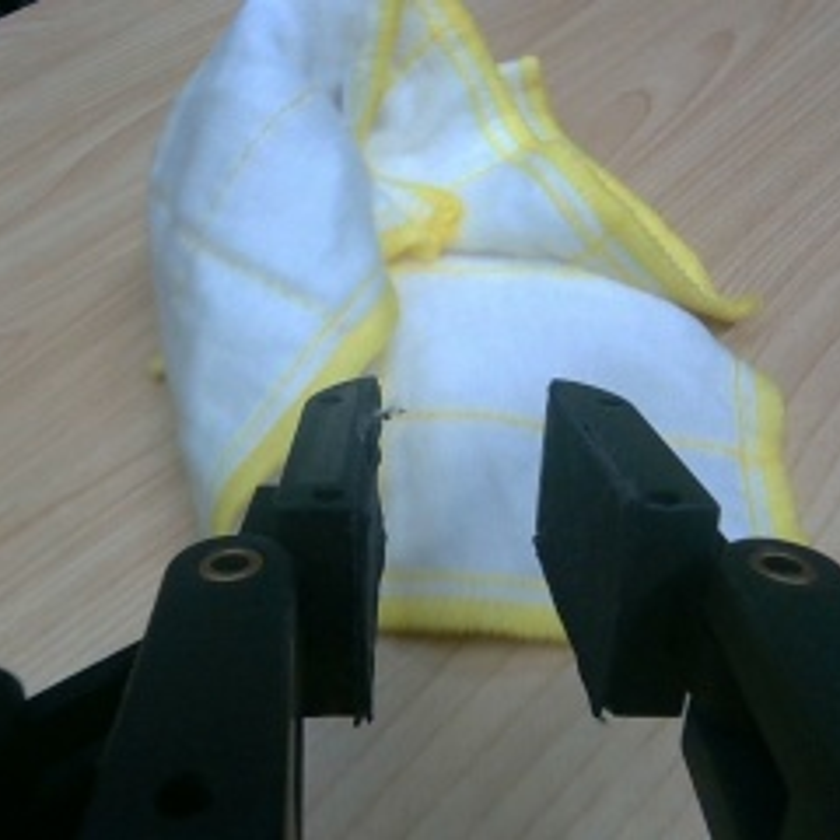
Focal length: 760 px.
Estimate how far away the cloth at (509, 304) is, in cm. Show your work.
Actual size ≈ 13.6 cm
Opposite edges: (165, 354), (705, 277)
Size in the image = √((705 - 165)² + (354 - 277)²) = 545 px
Depth = focal length · actual size / size in the image = 760 · 13.6 / 545 = 19.0 cm
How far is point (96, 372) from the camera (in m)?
0.212
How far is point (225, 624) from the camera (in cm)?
6.3
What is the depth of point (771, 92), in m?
0.254
